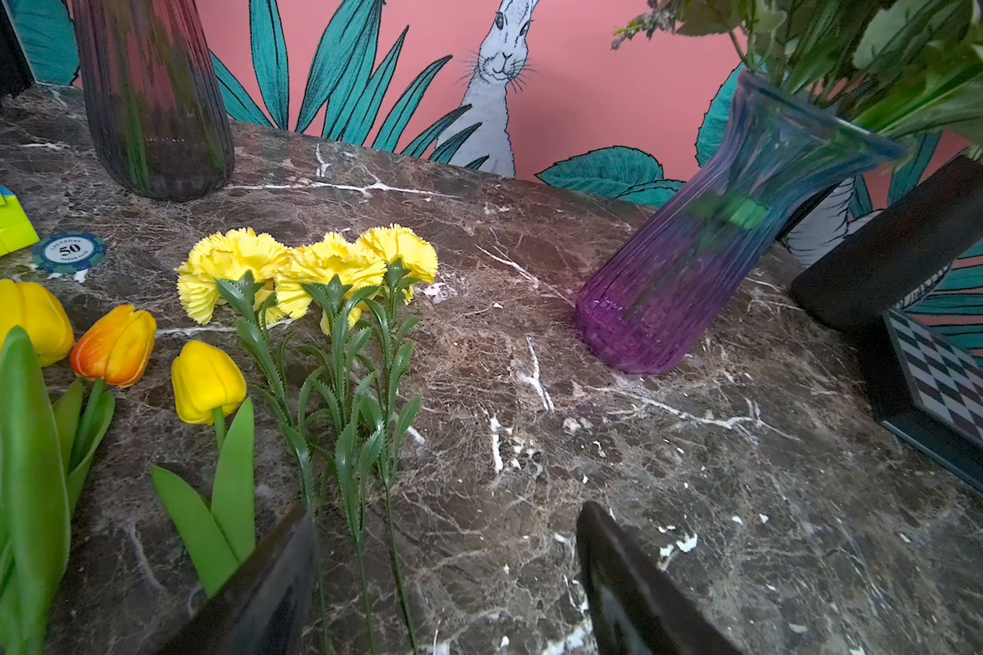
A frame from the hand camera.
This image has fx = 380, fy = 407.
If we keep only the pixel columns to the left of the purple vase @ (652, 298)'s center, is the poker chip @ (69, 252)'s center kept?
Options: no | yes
yes
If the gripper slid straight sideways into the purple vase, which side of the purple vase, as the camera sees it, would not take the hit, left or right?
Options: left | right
right
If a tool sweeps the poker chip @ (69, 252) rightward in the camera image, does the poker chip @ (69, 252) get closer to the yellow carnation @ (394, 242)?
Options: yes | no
yes
